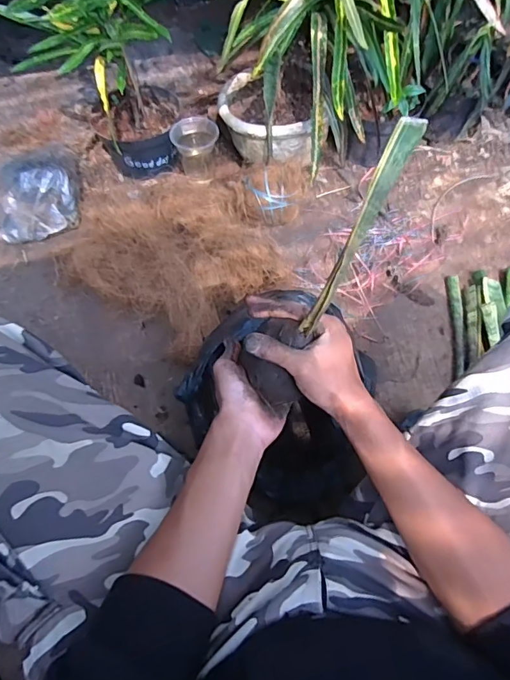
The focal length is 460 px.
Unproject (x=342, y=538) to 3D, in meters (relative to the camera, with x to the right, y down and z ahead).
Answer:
(0.076, 0.172, 0.411)

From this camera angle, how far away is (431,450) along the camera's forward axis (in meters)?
0.44

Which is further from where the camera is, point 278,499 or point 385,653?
point 278,499

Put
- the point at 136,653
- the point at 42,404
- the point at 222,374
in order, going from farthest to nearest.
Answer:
the point at 222,374 > the point at 42,404 > the point at 136,653

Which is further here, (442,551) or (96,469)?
(96,469)

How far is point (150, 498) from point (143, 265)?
471 millimetres

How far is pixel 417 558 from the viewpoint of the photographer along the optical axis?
369mm

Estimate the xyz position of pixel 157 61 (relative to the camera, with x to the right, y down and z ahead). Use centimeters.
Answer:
(-23.2, -66.4, 104.6)

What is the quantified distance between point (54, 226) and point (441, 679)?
858 millimetres

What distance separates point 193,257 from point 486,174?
0.62 m

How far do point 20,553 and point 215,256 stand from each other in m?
0.51

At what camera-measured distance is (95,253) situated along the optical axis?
2.543 feet

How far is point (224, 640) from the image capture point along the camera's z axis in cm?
36.1

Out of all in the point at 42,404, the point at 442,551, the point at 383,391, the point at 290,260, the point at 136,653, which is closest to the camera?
the point at 136,653

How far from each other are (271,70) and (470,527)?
0.66m

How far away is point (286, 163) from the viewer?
78.8 centimetres

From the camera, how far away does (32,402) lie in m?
0.39

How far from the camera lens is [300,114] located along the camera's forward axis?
807 mm

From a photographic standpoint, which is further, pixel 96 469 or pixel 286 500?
pixel 286 500

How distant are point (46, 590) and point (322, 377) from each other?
272mm

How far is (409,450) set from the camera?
395 millimetres

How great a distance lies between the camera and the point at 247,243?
730 millimetres

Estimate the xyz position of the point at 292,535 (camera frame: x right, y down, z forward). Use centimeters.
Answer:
(3.3, 17.5, 42.6)
